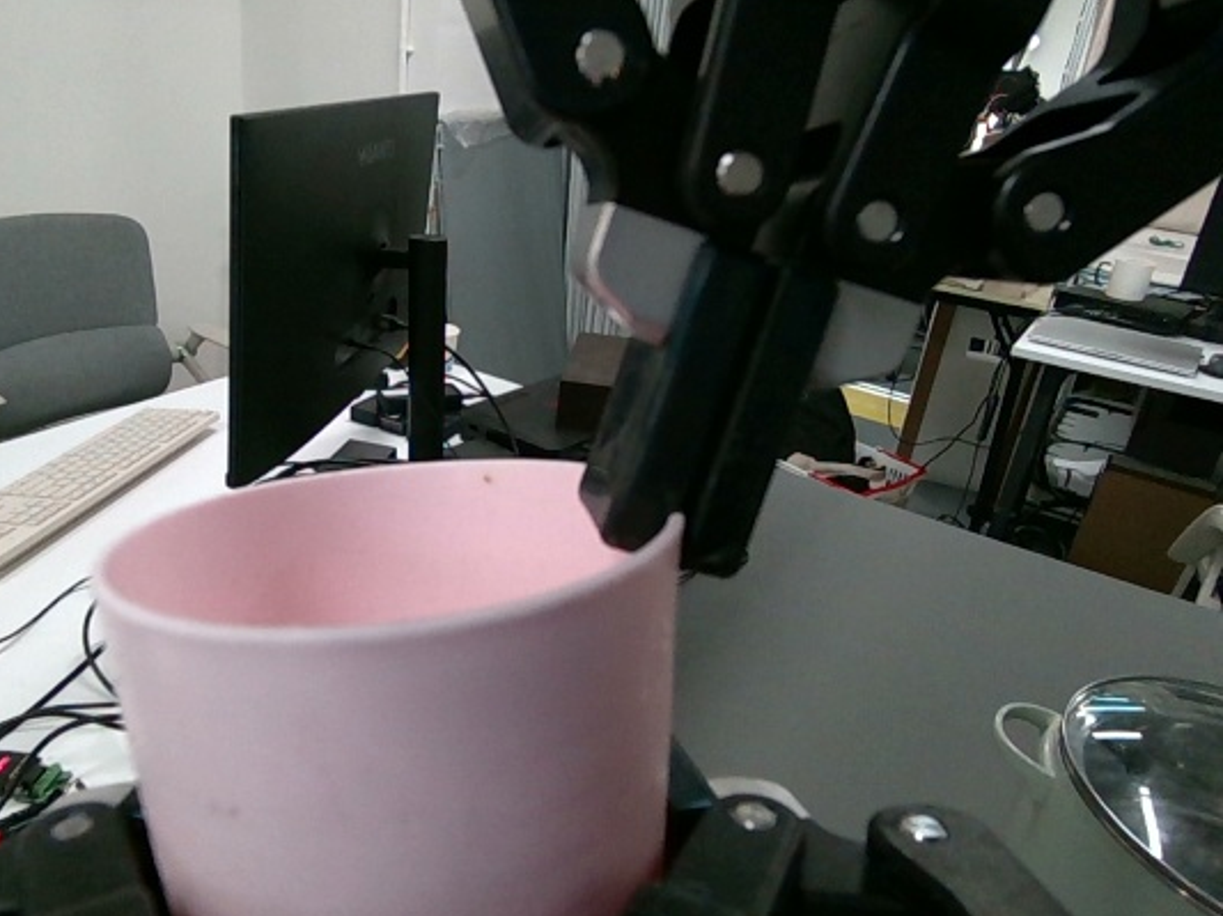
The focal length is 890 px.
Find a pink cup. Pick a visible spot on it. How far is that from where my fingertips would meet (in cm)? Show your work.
Where the fingertips would meet: at (440, 761), depth ≈ 16.4 cm
Pink cup: at (395, 712), depth ≈ 8.1 cm
Forward = object depth − fingertip depth = 8.1 − 16.4 = -8.3 cm
Right of the fingertips ≈ 0.1 cm
Down from the fingertips ≈ -3.6 cm
Distance = √(forward² + right² + down²) = √((-8.3)² + 0.1² + (-3.6)²) = 9.0 cm
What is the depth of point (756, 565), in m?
1.004
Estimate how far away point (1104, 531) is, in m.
2.529
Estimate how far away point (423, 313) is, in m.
0.963
